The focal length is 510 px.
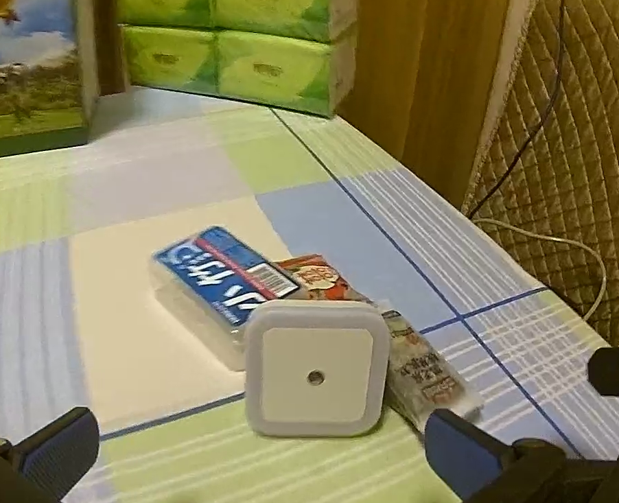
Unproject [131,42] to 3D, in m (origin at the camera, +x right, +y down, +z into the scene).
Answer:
(-0.207, -0.254, 0.554)

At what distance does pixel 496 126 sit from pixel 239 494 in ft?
2.561

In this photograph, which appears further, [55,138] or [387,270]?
[55,138]

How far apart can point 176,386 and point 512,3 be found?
86.3cm

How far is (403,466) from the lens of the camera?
0.230m

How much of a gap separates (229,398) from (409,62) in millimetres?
670

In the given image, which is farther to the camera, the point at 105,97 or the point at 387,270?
the point at 105,97

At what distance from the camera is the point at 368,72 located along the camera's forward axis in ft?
2.408

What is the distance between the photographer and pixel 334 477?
22.2 cm

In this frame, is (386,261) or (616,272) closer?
(386,261)

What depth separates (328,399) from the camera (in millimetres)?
231

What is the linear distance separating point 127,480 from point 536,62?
78.9 cm

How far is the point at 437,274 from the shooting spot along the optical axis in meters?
0.349

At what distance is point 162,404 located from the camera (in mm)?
244

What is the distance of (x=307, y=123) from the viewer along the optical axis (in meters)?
0.524

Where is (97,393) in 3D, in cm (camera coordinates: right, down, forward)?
(-11.0, 7.3, 24.4)

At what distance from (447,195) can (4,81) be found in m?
0.827

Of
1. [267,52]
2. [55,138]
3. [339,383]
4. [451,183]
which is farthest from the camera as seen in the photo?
[451,183]

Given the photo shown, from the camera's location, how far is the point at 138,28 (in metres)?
0.539

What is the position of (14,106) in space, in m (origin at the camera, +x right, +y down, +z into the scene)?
(-0.271, -0.142, 0.409)

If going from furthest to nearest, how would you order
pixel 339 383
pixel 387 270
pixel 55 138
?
pixel 55 138
pixel 387 270
pixel 339 383

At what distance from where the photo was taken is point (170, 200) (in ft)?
1.282

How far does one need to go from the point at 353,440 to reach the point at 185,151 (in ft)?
1.042
